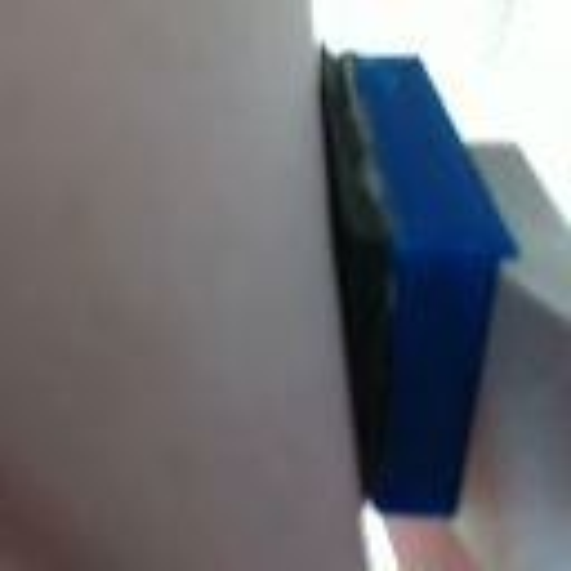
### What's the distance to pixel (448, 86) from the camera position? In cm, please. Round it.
50 centimetres

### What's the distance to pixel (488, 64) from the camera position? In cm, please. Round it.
50 centimetres

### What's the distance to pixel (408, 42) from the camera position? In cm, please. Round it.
50 centimetres

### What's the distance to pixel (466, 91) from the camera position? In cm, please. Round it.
51 centimetres

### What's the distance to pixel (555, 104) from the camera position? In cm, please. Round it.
51 centimetres

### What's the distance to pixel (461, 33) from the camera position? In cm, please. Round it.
49 centimetres

